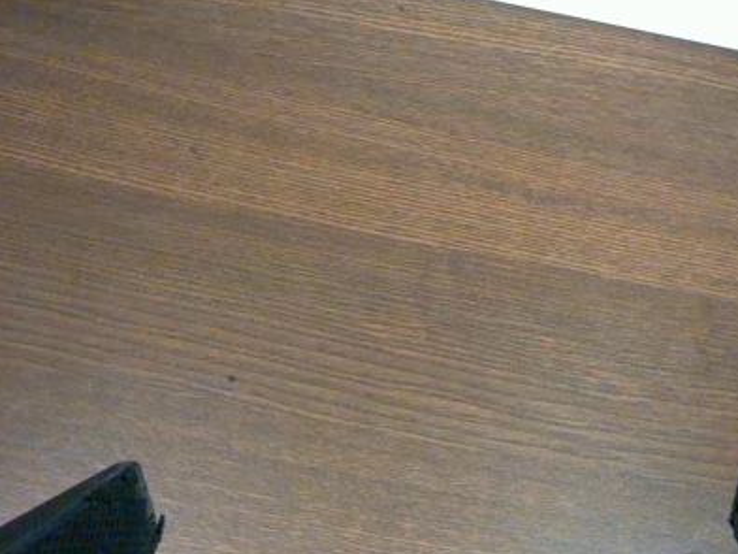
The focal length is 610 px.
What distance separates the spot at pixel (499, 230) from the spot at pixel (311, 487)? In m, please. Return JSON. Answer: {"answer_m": 0.173}
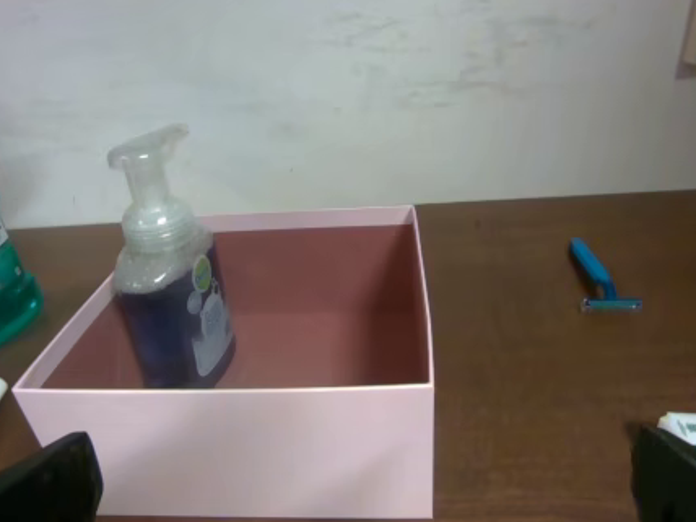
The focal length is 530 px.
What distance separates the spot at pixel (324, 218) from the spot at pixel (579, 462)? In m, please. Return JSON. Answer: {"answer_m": 0.229}
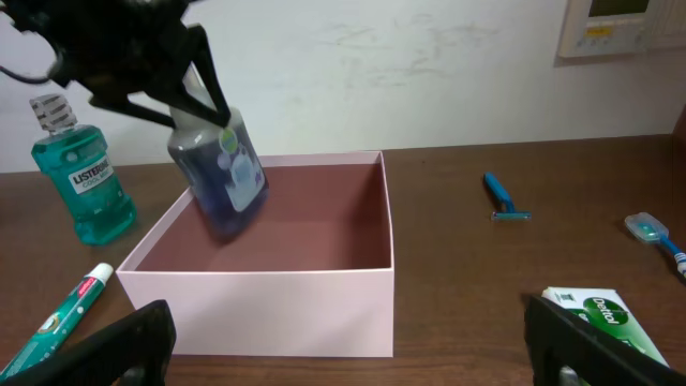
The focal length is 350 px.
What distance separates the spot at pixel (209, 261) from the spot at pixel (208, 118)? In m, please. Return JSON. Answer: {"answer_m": 0.170}
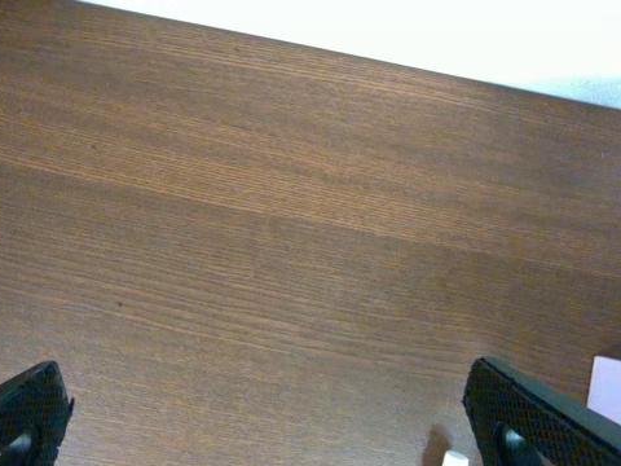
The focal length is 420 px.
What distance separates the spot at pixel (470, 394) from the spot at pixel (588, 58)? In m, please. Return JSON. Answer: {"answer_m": 0.339}
